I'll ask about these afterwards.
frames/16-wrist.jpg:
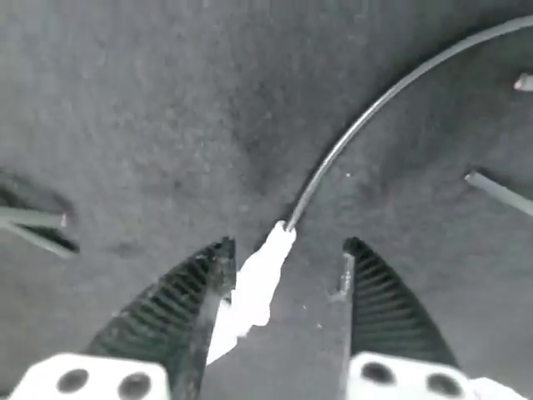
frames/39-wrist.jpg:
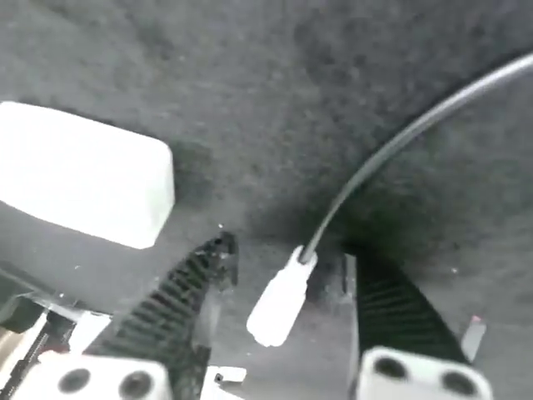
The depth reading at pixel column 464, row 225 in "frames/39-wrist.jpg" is 9.1 cm.
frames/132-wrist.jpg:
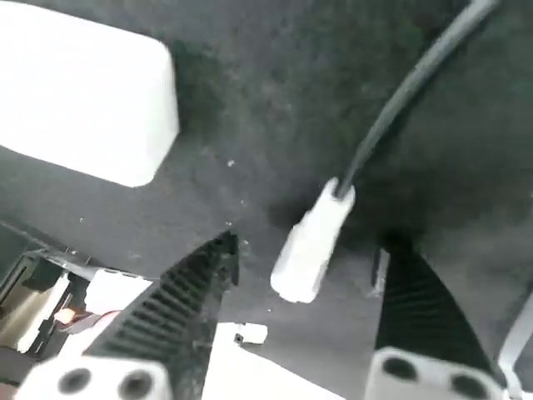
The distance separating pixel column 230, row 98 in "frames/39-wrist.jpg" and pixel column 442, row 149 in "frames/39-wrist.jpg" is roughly 4.4 cm.
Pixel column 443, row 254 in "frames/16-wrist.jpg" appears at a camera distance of 16.5 cm.
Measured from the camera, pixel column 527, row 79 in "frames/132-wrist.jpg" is 6.3 cm away.
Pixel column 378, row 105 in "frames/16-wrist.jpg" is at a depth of 11.8 cm.
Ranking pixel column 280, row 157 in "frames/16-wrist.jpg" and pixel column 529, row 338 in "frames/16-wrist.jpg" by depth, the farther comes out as pixel column 529, row 338 in "frames/16-wrist.jpg".
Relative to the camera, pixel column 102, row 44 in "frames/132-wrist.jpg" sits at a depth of 7.7 cm.
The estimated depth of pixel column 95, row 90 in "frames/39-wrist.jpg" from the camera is 9.0 cm.
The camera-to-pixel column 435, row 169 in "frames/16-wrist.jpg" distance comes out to 13.6 cm.
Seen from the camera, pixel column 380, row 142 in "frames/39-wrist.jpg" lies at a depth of 7.9 cm.
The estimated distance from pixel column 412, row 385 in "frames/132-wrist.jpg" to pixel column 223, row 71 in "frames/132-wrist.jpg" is 7.4 cm.
